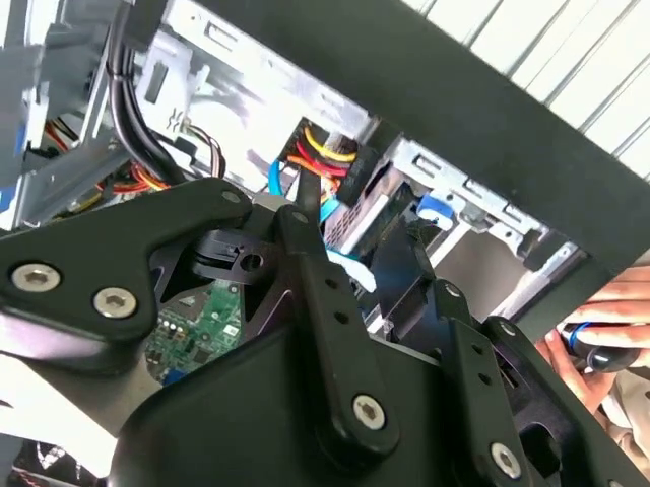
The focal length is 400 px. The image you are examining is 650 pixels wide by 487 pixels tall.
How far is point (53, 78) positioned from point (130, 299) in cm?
25.4

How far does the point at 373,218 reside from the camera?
0.200 metres

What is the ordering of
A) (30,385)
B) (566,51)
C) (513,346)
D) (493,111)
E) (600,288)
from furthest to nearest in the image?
(566,51), (600,288), (493,111), (513,346), (30,385)

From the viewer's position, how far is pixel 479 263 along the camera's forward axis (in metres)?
0.269

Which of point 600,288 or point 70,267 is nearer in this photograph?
point 70,267

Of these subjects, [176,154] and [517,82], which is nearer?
[517,82]

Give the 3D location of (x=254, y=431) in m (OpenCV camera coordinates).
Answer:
(-0.010, 0.028, 0.060)

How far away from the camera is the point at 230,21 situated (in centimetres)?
13.6

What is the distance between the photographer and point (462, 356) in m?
0.087

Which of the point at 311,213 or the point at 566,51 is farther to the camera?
the point at 566,51

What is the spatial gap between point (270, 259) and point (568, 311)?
0.159 metres

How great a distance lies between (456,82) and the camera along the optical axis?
143mm

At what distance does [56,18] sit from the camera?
14.8 cm

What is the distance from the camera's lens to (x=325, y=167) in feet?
0.562

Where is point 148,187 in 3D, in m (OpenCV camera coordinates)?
(-0.134, -0.041, 0.306)

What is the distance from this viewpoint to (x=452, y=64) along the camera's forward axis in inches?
5.51

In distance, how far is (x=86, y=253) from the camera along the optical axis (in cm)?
7.0

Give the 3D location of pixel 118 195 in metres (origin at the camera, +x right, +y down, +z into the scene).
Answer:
(-0.171, -0.038, 0.333)

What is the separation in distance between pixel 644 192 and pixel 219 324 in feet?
1.195

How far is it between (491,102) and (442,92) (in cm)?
1.8

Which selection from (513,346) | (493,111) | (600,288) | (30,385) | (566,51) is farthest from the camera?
(566,51)

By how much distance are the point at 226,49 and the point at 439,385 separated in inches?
5.11

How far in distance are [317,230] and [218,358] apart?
5.1 centimetres
